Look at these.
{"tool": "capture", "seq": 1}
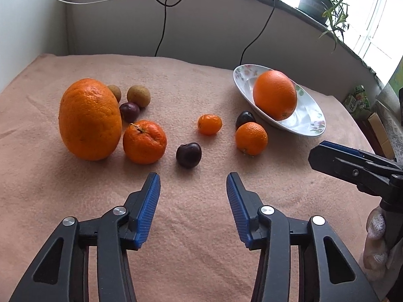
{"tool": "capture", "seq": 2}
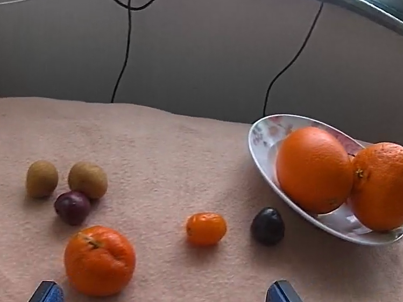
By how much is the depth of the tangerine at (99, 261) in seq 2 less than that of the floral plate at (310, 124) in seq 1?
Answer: 7.1 centimeters.
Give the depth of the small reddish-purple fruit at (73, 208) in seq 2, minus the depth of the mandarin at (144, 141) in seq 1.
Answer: 6.9 centimeters.
